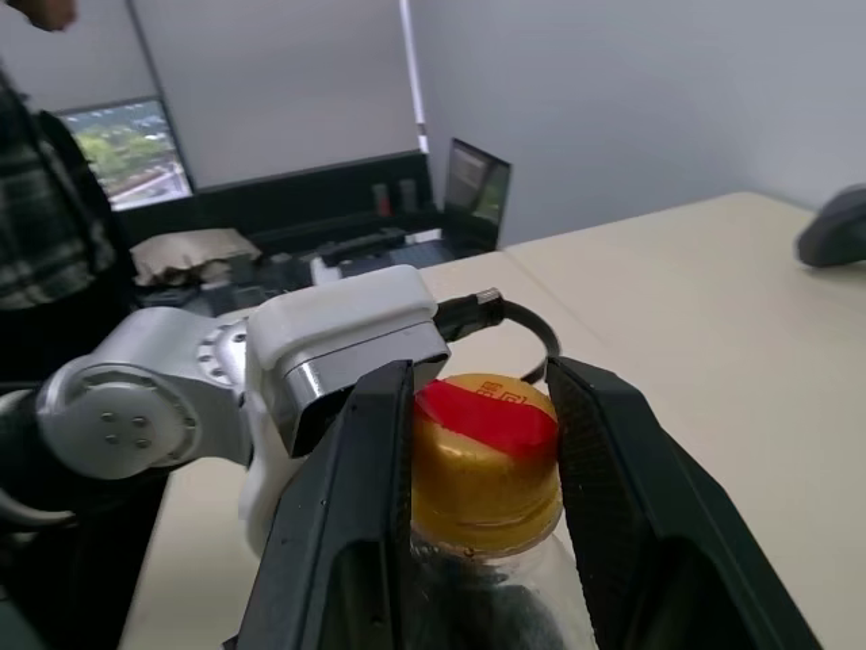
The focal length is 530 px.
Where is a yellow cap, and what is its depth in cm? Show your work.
Position in the image: (485, 500)
Endpoints: (486, 374), (486, 554)
Size in pixels = 554 - 374 = 180 px
Physical size ≈ 3.2 cm
Depth = focal length × physical size / size in pixels = 530 × 3.2 / 180 = 9.4 cm
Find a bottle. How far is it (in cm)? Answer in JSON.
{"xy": [494, 578], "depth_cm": 10.3}
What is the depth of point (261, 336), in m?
0.114
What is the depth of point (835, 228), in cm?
48.0
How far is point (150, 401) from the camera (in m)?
0.197
